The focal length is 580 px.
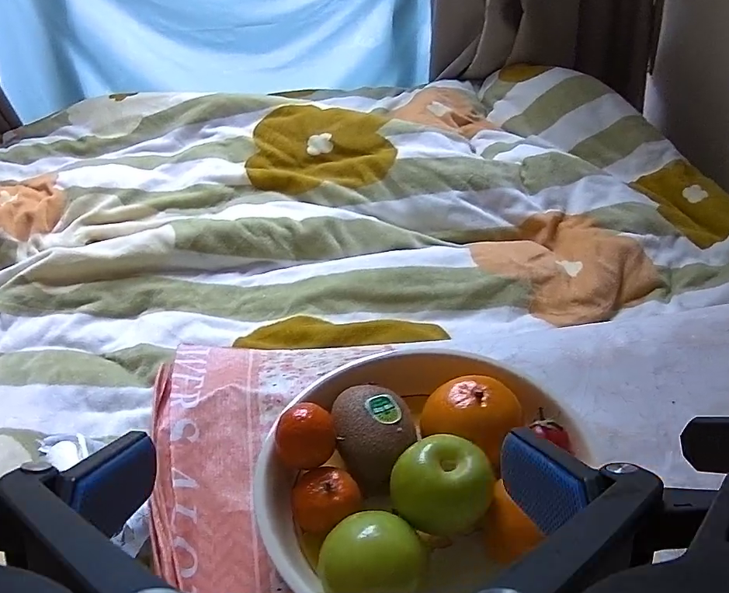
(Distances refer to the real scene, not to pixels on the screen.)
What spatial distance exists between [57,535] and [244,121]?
1.08 metres

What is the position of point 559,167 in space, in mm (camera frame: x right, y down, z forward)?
(340, -223, 950)

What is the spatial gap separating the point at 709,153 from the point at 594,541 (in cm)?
147.9

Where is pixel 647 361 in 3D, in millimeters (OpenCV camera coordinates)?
(227, 51, 422)

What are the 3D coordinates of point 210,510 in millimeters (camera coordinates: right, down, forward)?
(-91, 128, 321)

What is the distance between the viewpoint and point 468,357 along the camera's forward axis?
375 millimetres

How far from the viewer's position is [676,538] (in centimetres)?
8.5

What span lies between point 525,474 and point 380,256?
687mm

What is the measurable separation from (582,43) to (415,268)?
0.98m

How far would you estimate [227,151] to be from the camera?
1.01 m

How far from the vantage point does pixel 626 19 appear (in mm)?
1305

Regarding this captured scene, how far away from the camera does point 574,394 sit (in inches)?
15.66

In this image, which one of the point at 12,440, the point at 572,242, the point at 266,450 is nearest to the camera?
the point at 266,450

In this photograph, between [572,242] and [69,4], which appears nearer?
[572,242]

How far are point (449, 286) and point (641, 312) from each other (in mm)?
281

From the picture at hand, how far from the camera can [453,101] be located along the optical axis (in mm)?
1232

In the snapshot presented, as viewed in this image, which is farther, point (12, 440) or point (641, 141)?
point (641, 141)

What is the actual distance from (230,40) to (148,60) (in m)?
0.23

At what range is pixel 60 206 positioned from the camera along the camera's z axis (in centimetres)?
88.6

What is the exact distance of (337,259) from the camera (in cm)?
82.7

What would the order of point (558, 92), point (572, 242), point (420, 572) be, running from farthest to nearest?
point (558, 92) → point (572, 242) → point (420, 572)

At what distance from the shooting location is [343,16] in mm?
1408

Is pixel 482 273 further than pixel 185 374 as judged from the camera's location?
Yes
